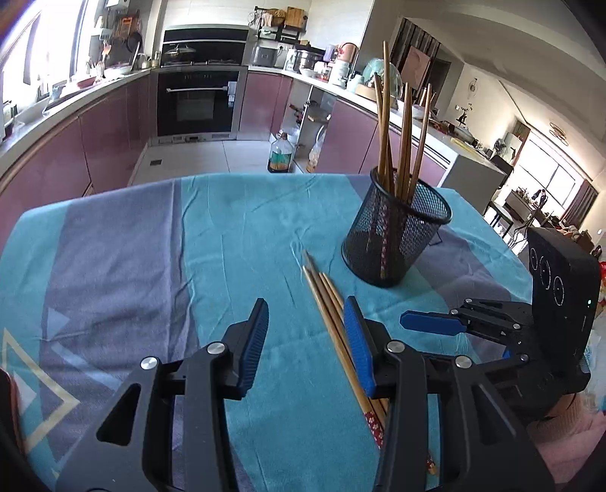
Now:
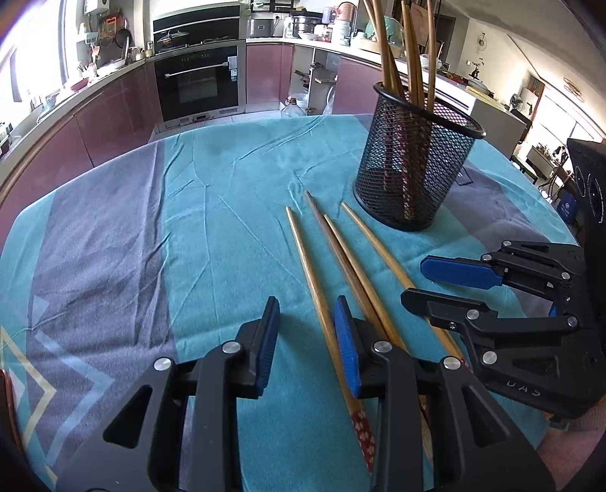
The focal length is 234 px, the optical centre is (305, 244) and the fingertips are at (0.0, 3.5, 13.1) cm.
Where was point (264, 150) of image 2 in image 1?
[270, 206]
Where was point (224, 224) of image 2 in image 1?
[241, 273]
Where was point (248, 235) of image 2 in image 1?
[260, 284]
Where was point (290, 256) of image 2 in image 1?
[293, 304]
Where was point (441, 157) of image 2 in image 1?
[415, 234]
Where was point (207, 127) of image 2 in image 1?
[220, 172]
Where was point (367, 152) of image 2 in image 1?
[356, 221]
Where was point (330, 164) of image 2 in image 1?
[325, 226]
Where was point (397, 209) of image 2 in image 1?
[375, 269]
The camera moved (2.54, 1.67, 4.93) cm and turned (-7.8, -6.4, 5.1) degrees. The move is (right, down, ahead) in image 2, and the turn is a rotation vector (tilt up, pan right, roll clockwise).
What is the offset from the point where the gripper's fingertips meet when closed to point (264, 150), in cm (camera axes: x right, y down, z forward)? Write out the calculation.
Same point in image 1: (270, 206)
Lens distortion: too large to triangulate
Estimated depth ≈ 22.7 cm
Right of the camera ≈ -4.3 cm
Down from the camera ≈ -9.7 cm
From the fingertips = (right, down, depth) - fingertips = (-4.3, -9.7, 22.7) - (0.0, 3.5, 13.1) = (-4.3, -13.2, 9.6) cm
Between the fingers? no
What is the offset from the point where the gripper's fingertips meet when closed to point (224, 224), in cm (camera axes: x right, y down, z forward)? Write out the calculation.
Same point in image 1: (241, 273)
Lens distortion: small
With the camera's turn undone = (241, 273) rotated by (7.8, 6.4, -5.1) degrees = (270, 245)
Parallax in x = 270 - 224 = 46 px
Pixels from centre = 270 - 305 = -35 px
Depth = (focal length * move right - pixels from centre * move ahead) / parallax = (234 * 2.54 - (-35) * 4.93) / 46 = (594.36 - (-172.55)) / 46 = 766.91 / 46 = 16.7 cm
Right of the camera ≈ -6.1 cm
Down from the camera ≈ -1.5 cm
From the fingertips = (right, down, depth) - fingertips = (-6.1, -1.5, 16.7) - (0.0, 3.5, 13.1) = (-6.1, -5.0, 3.6) cm
Between the fingers? no
